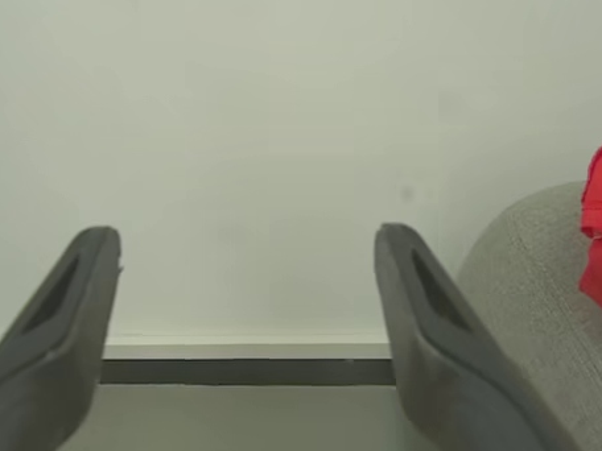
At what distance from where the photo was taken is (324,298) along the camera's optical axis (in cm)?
68.5

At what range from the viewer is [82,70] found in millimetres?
581

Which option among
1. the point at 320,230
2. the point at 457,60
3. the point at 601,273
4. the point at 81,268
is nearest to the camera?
the point at 81,268

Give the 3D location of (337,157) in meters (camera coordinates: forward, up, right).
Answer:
(0.610, 0.064, 0.033)

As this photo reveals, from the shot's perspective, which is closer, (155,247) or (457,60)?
(457,60)

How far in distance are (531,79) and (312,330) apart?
0.333m

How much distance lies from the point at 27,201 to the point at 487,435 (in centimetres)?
64.5

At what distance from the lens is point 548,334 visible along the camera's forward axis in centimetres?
37.3

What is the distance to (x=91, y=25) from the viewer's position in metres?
0.561

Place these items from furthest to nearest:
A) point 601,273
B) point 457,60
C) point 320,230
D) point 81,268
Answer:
1. point 320,230
2. point 457,60
3. point 601,273
4. point 81,268

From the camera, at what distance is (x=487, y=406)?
0.255 ft

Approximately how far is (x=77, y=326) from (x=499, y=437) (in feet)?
0.198

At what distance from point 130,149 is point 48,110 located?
83mm

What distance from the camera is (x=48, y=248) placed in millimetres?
670

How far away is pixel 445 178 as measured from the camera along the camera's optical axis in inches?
24.30

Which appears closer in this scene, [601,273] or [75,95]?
[601,273]

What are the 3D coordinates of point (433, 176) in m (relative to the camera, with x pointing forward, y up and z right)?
(0.616, 0.047, 0.124)

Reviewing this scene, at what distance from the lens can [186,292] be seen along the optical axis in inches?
27.11

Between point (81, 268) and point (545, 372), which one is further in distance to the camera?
point (545, 372)

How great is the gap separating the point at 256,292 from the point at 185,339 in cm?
10.4

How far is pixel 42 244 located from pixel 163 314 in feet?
0.481

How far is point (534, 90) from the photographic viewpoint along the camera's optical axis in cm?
57.5

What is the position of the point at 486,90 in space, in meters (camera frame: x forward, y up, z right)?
(0.577, 0.119, 0.162)
